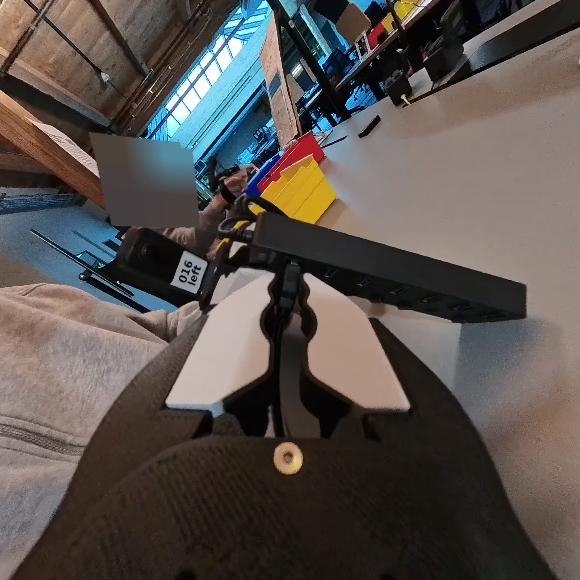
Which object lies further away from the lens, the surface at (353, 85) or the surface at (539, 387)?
The surface at (353, 85)
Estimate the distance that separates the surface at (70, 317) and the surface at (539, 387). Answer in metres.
0.43 meters
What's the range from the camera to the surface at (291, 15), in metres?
4.73 meters
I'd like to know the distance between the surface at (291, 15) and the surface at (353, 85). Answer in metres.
3.75 meters
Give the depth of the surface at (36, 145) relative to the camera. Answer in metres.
1.43 meters
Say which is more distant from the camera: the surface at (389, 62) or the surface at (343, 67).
The surface at (343, 67)
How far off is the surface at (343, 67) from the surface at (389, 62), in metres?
2.34 meters
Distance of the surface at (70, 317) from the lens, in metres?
0.29 meters
